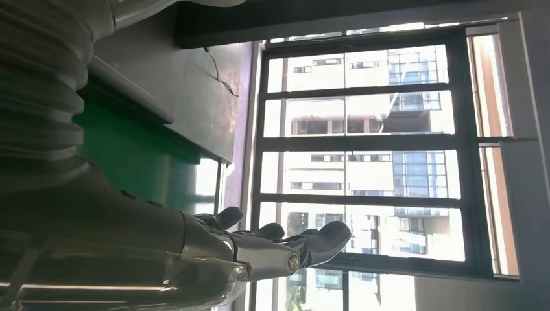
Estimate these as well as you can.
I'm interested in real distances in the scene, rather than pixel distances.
what is distance between point [374, 16] and point [305, 135]
6.5 feet.
What depth would a depth sensor at the camera report for point [435, 103]?
6.9 feet.
What's the length of the vector from point [269, 122] to point [406, 87]?
3.8 feet.
Point [269, 122] further away than point [406, 87]?
Yep.
What's the camera's distance to point [434, 97]?
6.9 feet.
What depth does the camera see point [305, 135] at?
7.9 feet.
